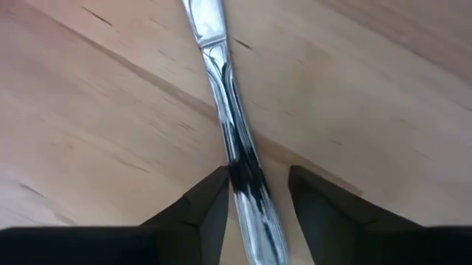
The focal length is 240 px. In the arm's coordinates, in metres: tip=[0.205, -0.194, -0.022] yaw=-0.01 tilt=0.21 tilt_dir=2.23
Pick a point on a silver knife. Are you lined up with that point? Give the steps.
Silver knife: at (259, 223)
Going straight down, the gripper lands at: (260, 175)
Offset right in the image ≈ 0.001 m
Offset up in the image ≈ -0.014 m
Image right, in the arm's axes = (cos(yaw), sin(yaw)) = (cos(-0.01), sin(-0.01)) = (1.000, -0.010)
Image up, in the arm's axes = (-sin(yaw), cos(yaw)) = (0.010, 1.000)
Move = offset right * image right + offset up * image up = 0.001 * (1.000, -0.010) + (-0.014) * (0.010, 1.000) = (0.001, -0.014) m
New position = tip + move = (0.205, -0.194) + (0.001, -0.014) = (0.206, -0.208) m
Length of the move = sqrt(0.001^2 + (-0.014)^2) = 0.014 m
Lined up (within 0.02 m)? 0.014 < 0.02, so yes
